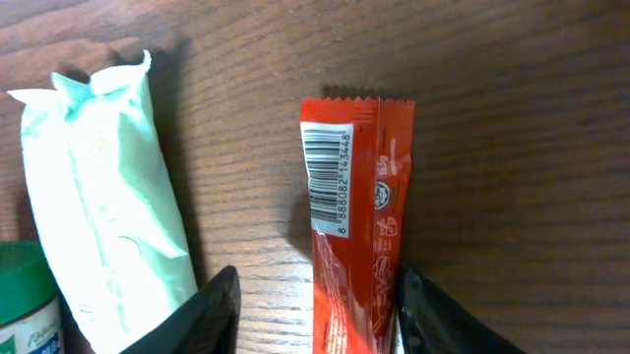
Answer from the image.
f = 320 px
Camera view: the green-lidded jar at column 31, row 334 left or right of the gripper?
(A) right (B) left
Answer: B
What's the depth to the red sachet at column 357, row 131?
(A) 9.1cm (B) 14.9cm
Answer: A
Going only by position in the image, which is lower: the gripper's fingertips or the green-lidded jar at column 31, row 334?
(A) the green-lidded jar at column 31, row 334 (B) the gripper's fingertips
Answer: A
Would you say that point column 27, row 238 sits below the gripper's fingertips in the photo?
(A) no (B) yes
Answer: A
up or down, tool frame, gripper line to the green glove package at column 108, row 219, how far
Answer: up 1.1cm
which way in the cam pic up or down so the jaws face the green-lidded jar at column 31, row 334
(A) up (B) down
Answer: B
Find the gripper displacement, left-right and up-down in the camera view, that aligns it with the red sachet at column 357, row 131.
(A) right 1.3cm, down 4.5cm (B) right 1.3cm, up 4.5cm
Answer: B
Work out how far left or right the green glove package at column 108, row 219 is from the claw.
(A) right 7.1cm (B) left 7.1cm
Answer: B
